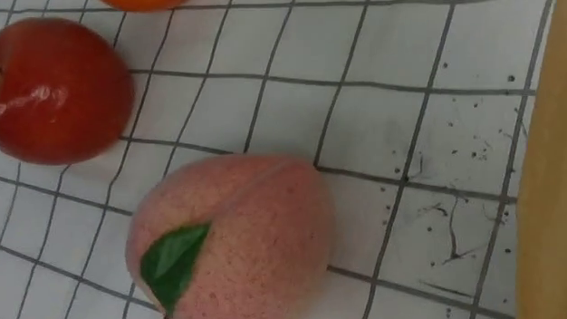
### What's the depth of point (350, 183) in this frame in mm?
344

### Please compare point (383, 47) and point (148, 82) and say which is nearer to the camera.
point (383, 47)

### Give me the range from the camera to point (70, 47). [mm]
420

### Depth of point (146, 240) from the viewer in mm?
303

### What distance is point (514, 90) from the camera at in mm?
301

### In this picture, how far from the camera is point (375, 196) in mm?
332

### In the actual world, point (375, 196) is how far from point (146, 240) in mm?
93

